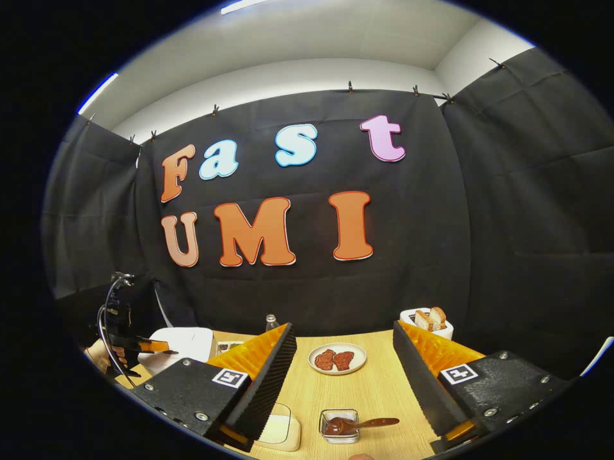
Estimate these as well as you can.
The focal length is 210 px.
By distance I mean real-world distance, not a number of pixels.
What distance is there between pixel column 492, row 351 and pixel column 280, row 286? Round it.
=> ~0.98 meters
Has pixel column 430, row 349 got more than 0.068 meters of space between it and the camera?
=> yep
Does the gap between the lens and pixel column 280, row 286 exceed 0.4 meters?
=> yep
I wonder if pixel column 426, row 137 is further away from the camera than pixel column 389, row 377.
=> yep
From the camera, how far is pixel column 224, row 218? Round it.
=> ~0.84 meters
